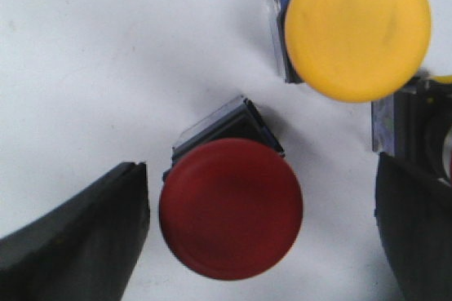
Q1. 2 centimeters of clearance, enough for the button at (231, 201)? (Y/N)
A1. N

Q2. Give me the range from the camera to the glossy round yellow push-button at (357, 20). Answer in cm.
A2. about 10.2 centimeters

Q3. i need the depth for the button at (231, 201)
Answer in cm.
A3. about 10.5 centimeters

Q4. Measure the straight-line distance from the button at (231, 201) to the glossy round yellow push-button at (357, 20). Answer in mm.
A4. about 57 millimeters

